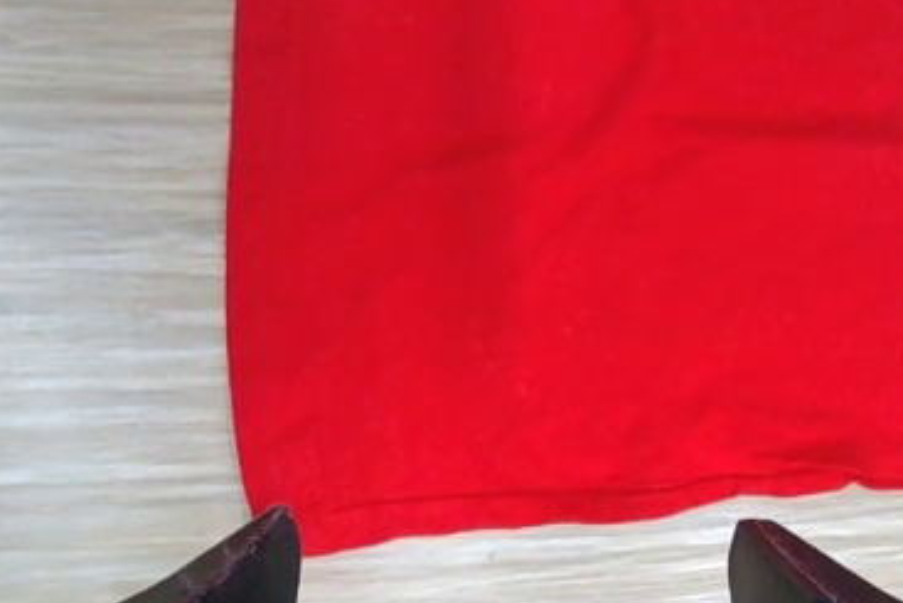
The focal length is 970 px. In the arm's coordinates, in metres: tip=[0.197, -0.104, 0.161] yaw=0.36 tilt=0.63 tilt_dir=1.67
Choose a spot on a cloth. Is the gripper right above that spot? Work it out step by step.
Cloth: at (692, 158)
Going straight down, the gripper lands at: (431, 337)
Gap right in the image ≈ 0.080 m
Gap up in the image ≈ 0.052 m
Image right, in the arm's axes = (cos(yaw), sin(yaw)) = (cos(0.36), sin(0.36)) = (0.936, 0.352)
Image up, in the arm's axes = (-sin(yaw), cos(yaw)) = (-0.352, 0.936)
Move = gap right · image right + gap up · image up = 0.080 · (0.936, 0.352) + 0.052 · (-0.352, 0.936) = (0.057, 0.077) m
New position = tip + move = (0.197, -0.104) + (0.057, 0.077) = (0.254, -0.027) m
Length of the move = √(0.057² + 0.077²) = 0.096 m
Lined up (within 0.02 m)? 0.096 ≥ 0.02, so no
